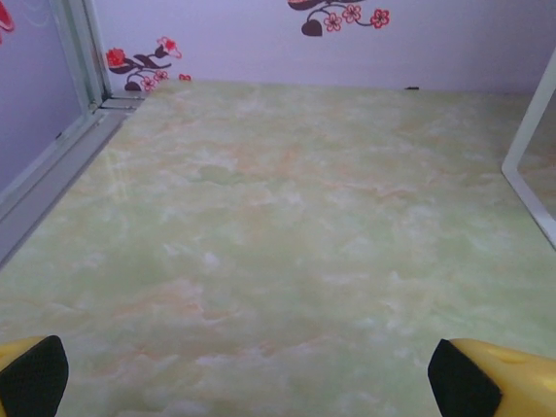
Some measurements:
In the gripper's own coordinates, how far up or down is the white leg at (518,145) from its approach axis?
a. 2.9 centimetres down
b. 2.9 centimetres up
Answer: a. 2.9 centimetres down
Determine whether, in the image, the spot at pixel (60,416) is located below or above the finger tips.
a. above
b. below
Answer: b. below
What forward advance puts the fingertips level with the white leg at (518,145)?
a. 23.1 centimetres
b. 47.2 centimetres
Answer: a. 23.1 centimetres
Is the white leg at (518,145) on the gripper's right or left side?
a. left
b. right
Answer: b. right
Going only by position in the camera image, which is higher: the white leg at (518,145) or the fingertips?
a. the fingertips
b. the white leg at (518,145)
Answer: b. the white leg at (518,145)
